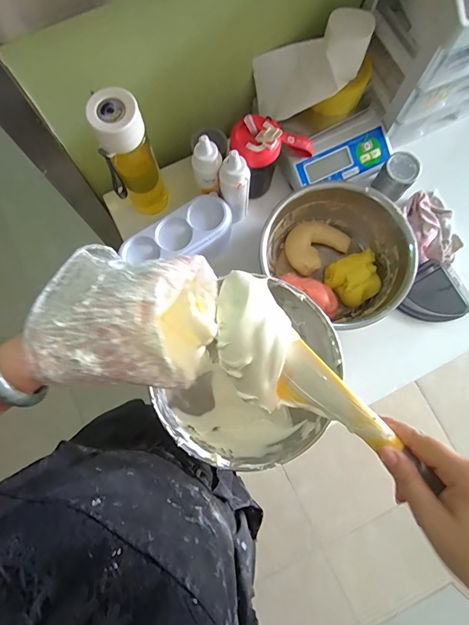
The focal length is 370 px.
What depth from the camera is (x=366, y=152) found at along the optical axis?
72.8 cm

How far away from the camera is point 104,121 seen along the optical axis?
1.680 ft

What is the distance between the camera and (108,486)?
311 mm

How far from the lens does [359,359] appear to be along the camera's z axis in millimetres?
722

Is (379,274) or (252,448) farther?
(379,274)

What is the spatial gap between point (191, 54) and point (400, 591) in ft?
5.736

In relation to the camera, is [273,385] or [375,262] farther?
[375,262]

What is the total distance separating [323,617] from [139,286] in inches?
62.33

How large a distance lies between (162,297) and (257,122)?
0.442 metres

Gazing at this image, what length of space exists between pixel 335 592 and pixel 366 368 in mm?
1127

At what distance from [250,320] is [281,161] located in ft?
1.724

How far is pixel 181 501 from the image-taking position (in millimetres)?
356

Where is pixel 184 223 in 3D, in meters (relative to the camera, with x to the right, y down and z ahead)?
(-0.088, -0.156, 0.649)

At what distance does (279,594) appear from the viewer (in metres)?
1.314

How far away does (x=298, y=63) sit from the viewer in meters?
0.652

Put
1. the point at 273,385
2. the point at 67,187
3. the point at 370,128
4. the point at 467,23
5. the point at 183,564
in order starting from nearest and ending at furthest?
the point at 183,564, the point at 273,385, the point at 467,23, the point at 370,128, the point at 67,187

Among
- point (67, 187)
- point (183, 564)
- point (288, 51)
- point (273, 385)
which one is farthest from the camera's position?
point (67, 187)

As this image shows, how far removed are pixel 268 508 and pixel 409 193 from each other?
1.188 meters

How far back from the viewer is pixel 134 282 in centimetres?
31.5

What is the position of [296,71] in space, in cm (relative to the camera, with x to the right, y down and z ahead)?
(11.1, -43.1, 66.0)

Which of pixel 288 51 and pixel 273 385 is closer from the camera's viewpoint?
pixel 273 385

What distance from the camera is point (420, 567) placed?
1.338 m

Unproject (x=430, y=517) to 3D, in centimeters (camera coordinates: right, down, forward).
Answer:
(14.4, 15.1, 27.0)
